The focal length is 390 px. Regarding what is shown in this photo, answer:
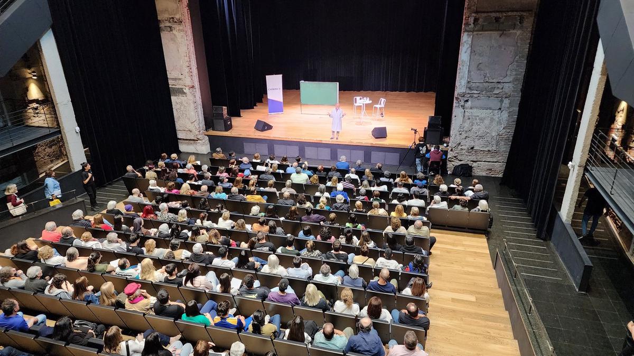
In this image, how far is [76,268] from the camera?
639 centimetres

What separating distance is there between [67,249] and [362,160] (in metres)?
9.12

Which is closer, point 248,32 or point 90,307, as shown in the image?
point 90,307

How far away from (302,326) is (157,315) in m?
1.97

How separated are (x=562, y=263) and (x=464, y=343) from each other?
13.0 feet

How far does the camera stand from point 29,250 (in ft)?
21.9

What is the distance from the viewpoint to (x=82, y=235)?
735 cm

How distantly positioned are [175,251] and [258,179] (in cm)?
420

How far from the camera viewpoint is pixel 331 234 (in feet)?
24.7

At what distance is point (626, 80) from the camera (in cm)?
580

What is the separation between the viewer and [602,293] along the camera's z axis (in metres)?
7.21

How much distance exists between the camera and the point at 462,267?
7789 millimetres

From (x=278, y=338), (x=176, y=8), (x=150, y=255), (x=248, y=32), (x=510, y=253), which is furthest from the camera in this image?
(x=248, y=32)

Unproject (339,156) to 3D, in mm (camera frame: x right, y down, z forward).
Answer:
(795, -759, 13641)

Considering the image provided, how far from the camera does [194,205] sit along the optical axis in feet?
30.7

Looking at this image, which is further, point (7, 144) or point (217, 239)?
point (7, 144)

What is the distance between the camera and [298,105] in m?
18.5

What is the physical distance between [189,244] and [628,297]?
7.97 metres

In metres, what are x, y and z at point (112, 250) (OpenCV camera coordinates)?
(-3.51, 1.24, 6.75)

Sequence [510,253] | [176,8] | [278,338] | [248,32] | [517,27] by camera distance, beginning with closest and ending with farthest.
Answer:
1. [278,338]
2. [510,253]
3. [517,27]
4. [176,8]
5. [248,32]

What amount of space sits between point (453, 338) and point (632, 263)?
16.1 feet

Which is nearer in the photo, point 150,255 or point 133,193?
point 150,255

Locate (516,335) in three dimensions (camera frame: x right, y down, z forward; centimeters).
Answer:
(290, 228, 572)
